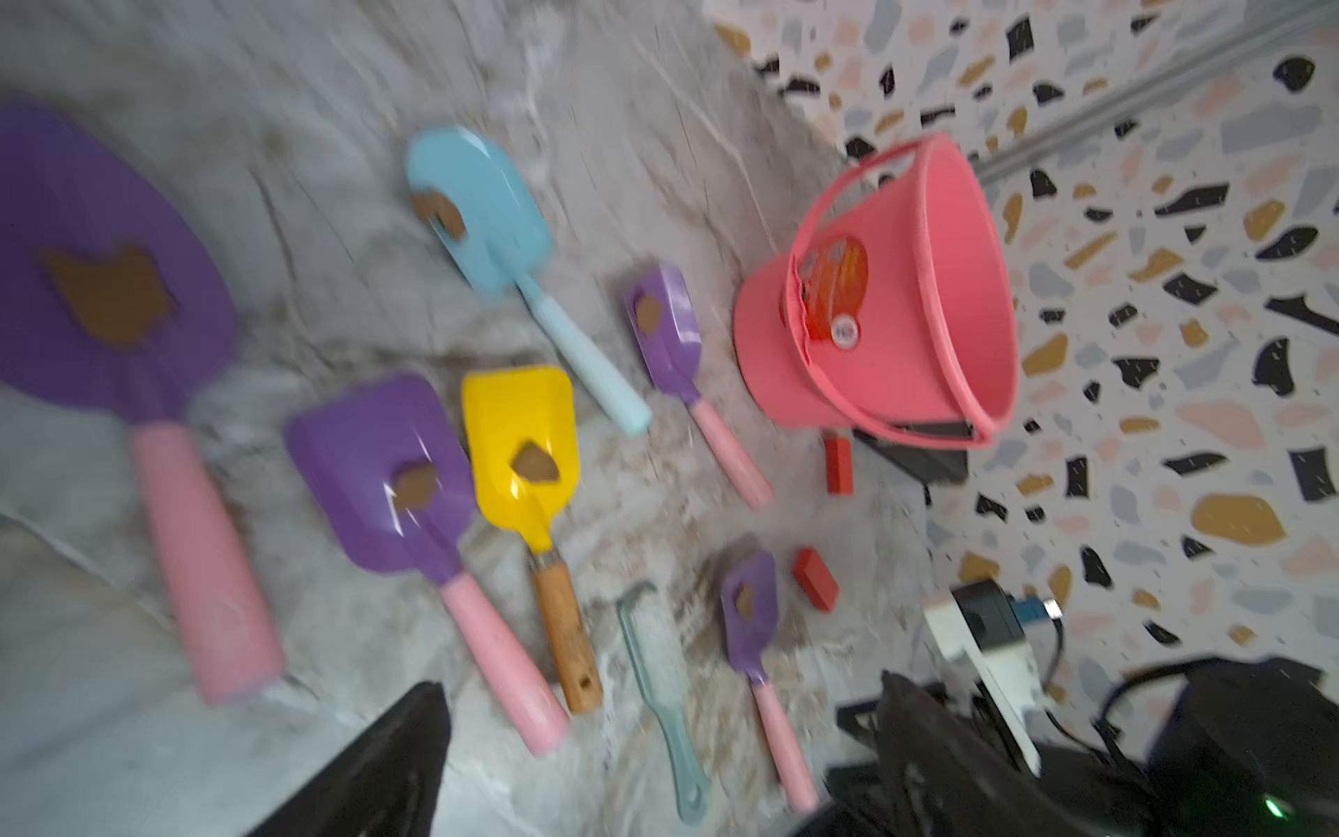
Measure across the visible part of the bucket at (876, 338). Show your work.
True span ≈ 23.5 cm
Edges: (734, 319), (1008, 284)
Apparent span = √((1008 - 734)² + (319 - 284)²) = 276 px
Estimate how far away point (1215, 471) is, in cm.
52.9
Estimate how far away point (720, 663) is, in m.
0.380
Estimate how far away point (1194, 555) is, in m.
0.533
